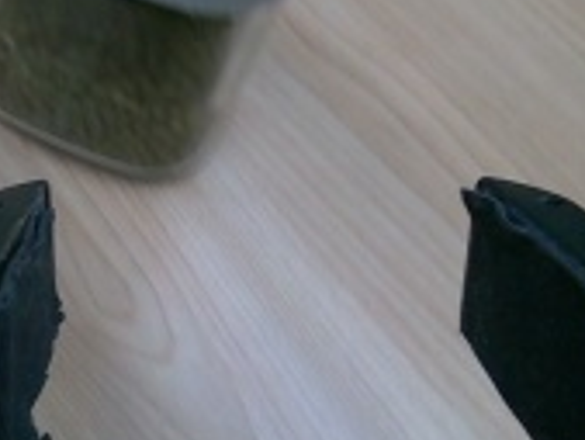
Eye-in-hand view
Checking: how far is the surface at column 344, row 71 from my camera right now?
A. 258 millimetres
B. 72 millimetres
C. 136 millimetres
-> A
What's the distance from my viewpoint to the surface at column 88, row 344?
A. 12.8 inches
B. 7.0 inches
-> B
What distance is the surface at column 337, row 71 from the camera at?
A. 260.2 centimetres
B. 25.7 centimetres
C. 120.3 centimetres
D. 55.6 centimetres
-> B
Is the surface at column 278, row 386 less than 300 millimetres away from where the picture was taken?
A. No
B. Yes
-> B
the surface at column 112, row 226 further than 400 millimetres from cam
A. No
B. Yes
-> A
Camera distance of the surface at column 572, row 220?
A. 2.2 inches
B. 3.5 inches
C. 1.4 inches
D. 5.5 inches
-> B
